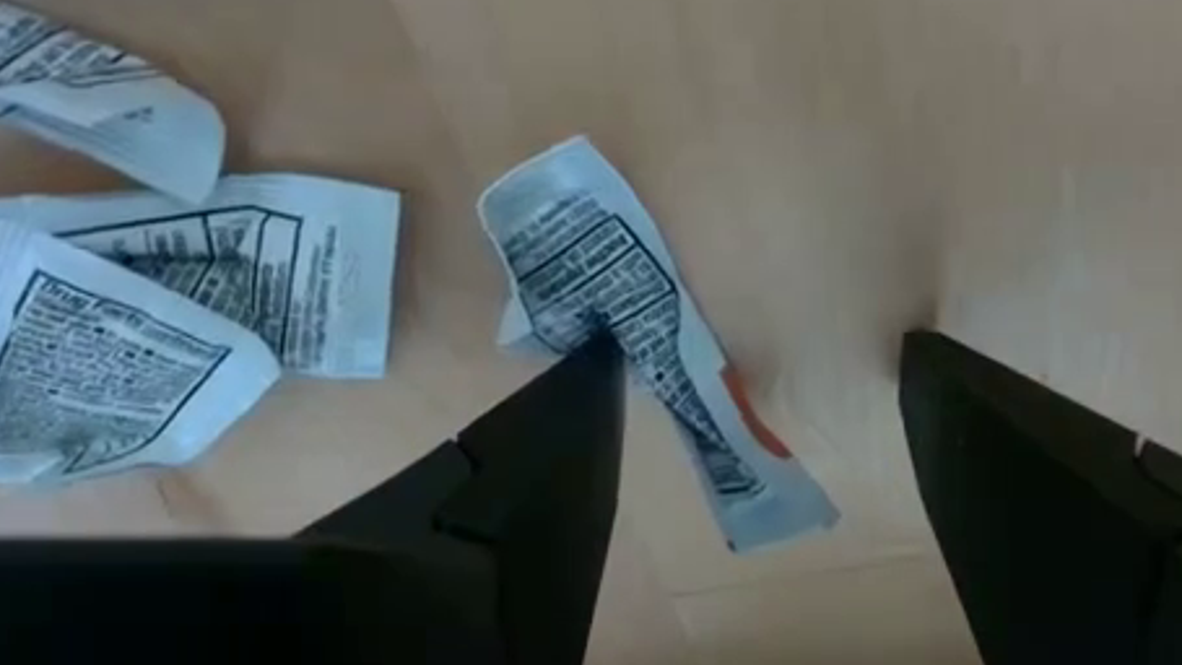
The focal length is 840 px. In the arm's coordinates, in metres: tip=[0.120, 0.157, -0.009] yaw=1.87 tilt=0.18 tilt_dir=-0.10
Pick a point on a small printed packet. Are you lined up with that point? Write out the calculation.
Small printed packet: at (624, 313)
Going straight down, the gripper lands at: (762, 364)
Gap right in the picture ≈ -0.018 m
Gap up in the picture ≈ 0.009 m
Picture right, in the arm's axes = (cos(yaw), sin(yaw)) = (cos(1.87), sin(1.87)) = (-0.295, 0.956)
Picture up, in the arm's axes = (-sin(yaw), cos(yaw)) = (-0.956, -0.295)
Move = gap right × picture right + gap up × picture up = -0.018 × (-0.295, 0.956) + 0.009 × (-0.956, -0.295) = (-0.003, -0.020) m
Goal = tip + move = (0.120, 0.157) + (-0.003, -0.020) = (0.117, 0.137) m
Distance to move = √((-0.003)² + (-0.020)²) = 0.02022 m
Lined up (within 0.02 m)? 0.02022 ≥ 0.02, so no
